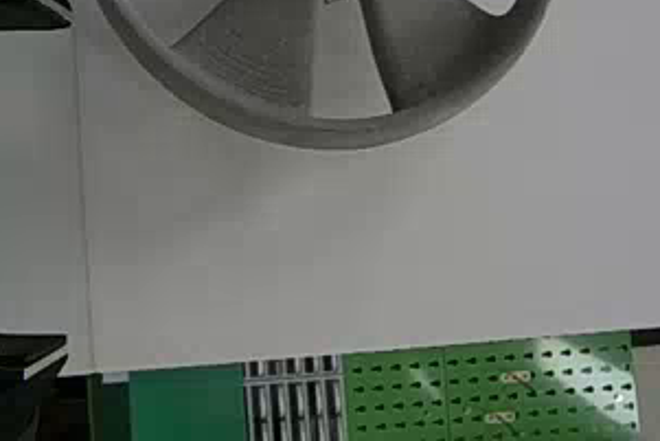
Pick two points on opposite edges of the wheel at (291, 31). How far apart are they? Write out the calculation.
Real size: about 23.2 cm
Endpoints: (117, 31), (533, 31)
Size in the image = 533 - 117 = 416 px
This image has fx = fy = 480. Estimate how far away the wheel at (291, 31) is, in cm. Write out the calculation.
Depth = focal length * real size / size in the image = 480 * 23.2 / 416 = 26.8 cm
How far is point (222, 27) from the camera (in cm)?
26.8
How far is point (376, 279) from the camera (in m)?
0.36
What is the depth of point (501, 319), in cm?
35.7
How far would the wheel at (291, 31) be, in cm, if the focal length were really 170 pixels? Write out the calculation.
Depth = focal length * real size / size in the image = 170 * 23.2 / 416 = 9.5 cm
